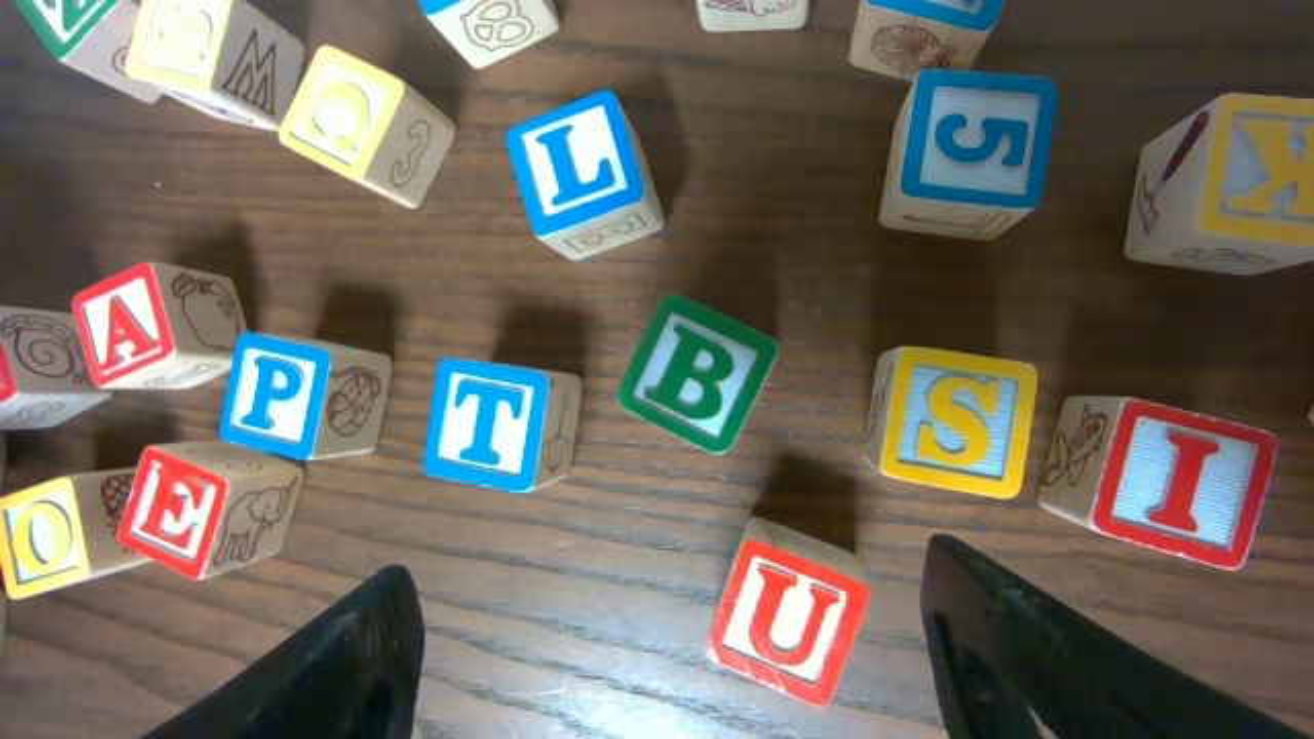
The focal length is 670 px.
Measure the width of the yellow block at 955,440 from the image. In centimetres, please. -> about 3.0 cm
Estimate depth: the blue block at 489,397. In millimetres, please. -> about 166 mm
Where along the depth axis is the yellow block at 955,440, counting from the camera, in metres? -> about 0.146 m
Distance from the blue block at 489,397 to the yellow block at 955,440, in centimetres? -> about 11.0 cm
